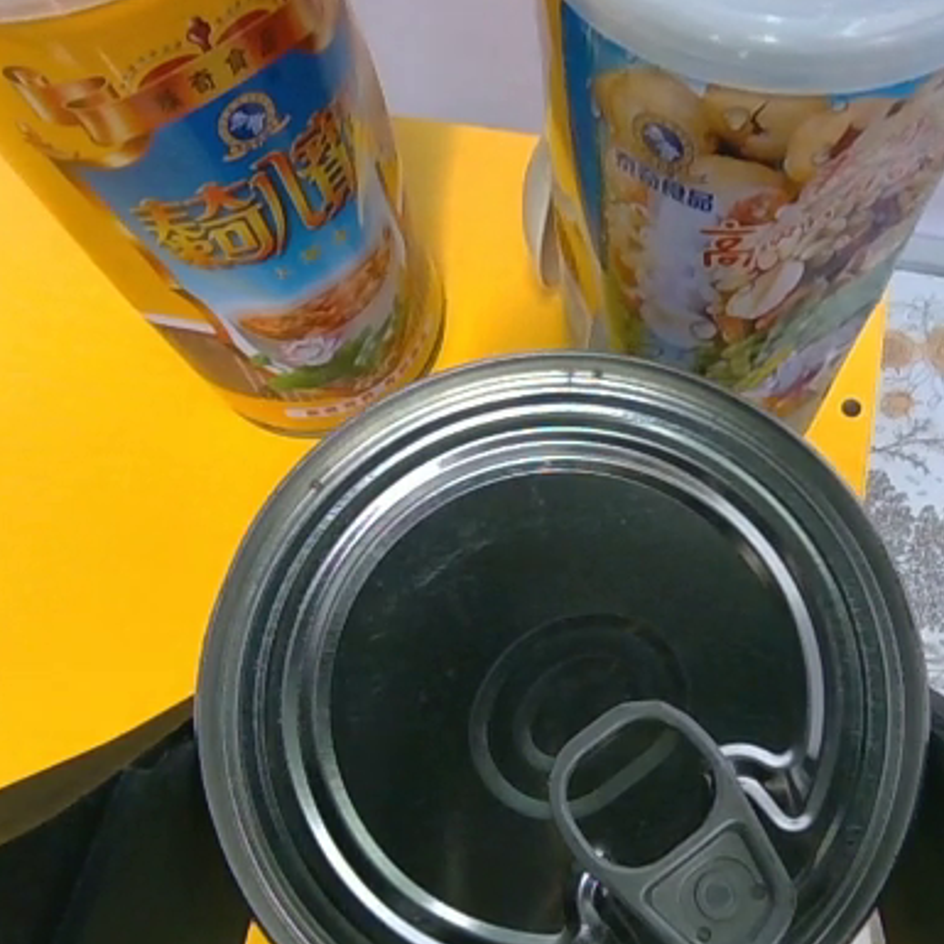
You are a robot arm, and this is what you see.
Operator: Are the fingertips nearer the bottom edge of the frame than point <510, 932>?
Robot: No.
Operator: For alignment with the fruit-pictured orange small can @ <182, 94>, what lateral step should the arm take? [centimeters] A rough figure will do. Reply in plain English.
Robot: Seen from the wrist camera, the fruit-pictured orange small can @ <182, 94> is offset from the fingertips by 5 cm left.
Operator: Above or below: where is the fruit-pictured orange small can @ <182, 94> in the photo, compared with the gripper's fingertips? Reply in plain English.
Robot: The fruit-pictured orange small can @ <182, 94> appears above the gripper's fingertips in the photo.
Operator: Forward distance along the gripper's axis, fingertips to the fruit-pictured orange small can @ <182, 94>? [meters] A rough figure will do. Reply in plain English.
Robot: For the fingertips to be even with the fruit-pictured orange small can @ <182, 94>, the arm must advance 0.05 m.
